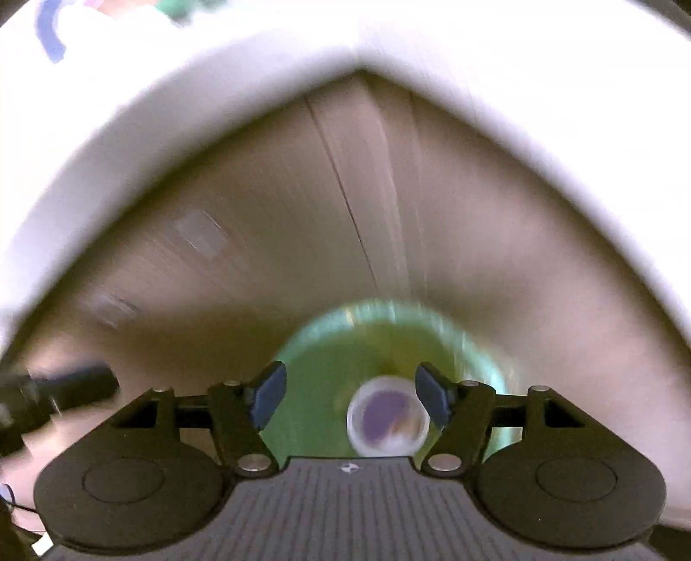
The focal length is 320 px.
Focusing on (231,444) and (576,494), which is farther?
(231,444)

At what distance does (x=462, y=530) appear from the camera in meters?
0.04

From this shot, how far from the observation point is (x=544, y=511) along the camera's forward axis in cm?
3.8

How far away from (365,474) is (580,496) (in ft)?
0.14

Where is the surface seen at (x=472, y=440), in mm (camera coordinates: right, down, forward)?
(27, 33, 62)

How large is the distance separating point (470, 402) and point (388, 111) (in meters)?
0.19

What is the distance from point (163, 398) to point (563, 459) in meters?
0.10

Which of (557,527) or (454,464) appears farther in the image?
(454,464)

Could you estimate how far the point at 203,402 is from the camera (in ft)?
0.27

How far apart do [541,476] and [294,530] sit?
0.05m

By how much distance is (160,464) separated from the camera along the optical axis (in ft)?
0.16

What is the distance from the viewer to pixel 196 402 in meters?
0.08

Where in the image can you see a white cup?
(388, 420)

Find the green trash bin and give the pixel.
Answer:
[328, 345]

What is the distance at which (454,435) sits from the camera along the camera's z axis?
0.07m

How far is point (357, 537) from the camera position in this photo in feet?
0.13

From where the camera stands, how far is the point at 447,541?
0.120 feet

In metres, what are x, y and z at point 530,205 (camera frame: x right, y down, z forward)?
(0.097, -0.047, 0.150)
